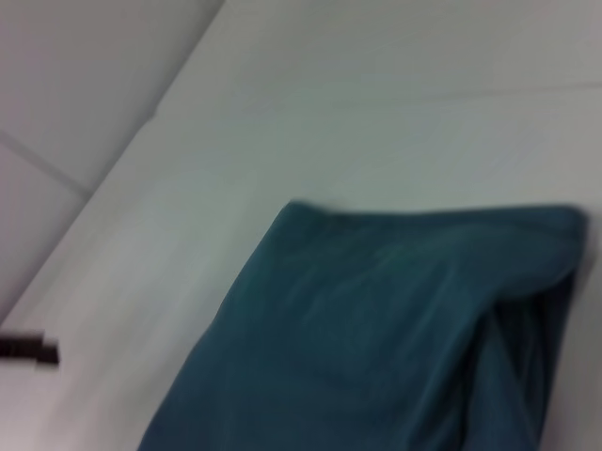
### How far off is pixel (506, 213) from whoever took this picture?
about 38.5 centimeters

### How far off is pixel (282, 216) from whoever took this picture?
about 52.8 centimeters

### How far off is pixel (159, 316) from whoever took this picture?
about 57.2 centimeters

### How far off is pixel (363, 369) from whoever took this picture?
about 37.3 centimeters

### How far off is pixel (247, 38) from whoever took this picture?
about 84.7 centimeters

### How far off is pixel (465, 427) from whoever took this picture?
about 31.7 centimeters

